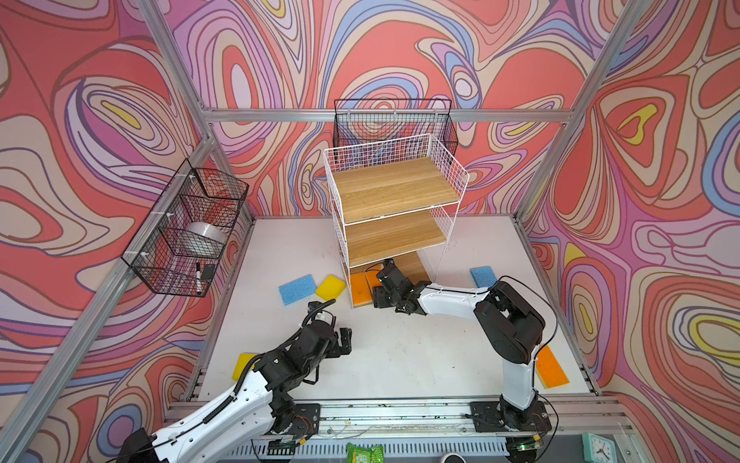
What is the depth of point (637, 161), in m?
0.72
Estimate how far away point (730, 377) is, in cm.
53.1
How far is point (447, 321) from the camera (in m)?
0.93
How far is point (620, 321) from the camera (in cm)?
76.6
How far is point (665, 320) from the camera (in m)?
0.65
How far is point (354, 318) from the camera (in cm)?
93.6
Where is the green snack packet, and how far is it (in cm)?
(354, 453), 68.4 cm
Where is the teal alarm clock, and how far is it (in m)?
(597, 449), 0.689 m
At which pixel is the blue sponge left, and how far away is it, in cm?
(302, 288), 99.1 cm
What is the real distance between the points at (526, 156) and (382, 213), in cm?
74.4
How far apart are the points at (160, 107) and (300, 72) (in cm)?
39.4
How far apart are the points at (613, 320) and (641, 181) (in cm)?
37.9
